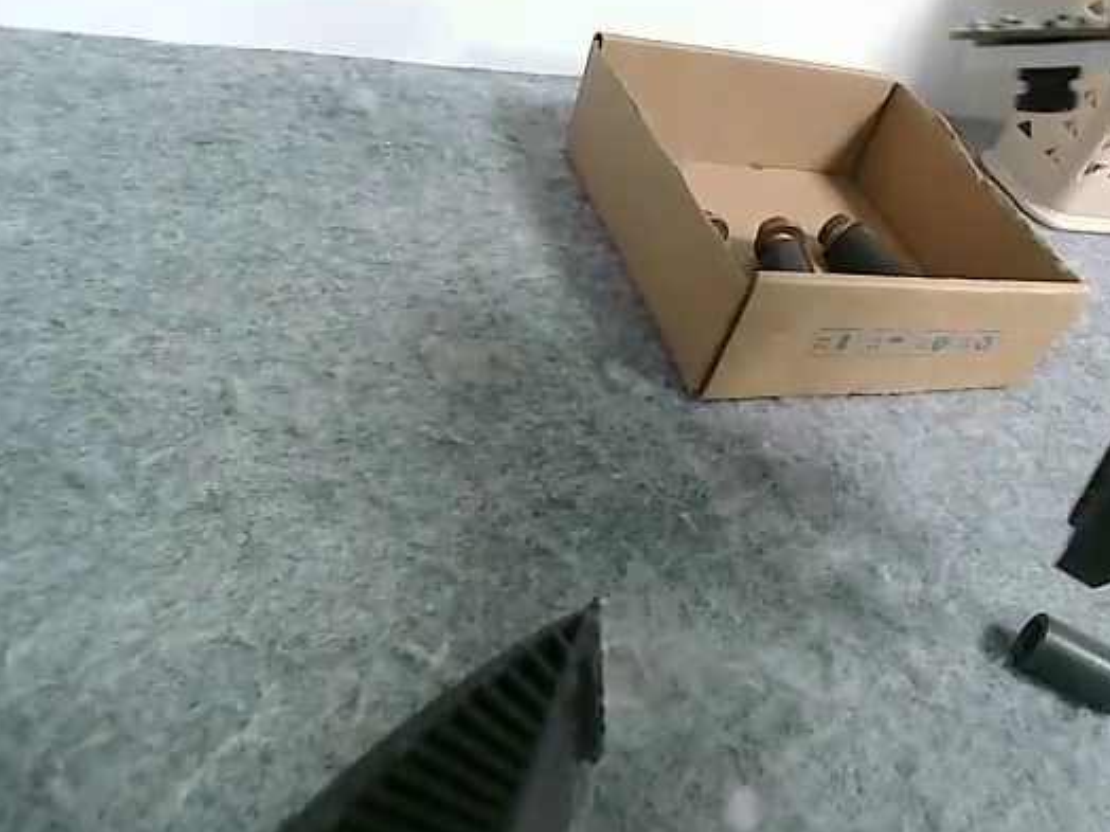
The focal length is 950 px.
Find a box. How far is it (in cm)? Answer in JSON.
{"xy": [683, 132], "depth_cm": 41.2}
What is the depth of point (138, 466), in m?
0.237
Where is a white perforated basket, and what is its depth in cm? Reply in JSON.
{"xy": [1077, 168], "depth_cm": 48.4}
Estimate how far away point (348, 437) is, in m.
0.263
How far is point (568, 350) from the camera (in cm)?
31.7
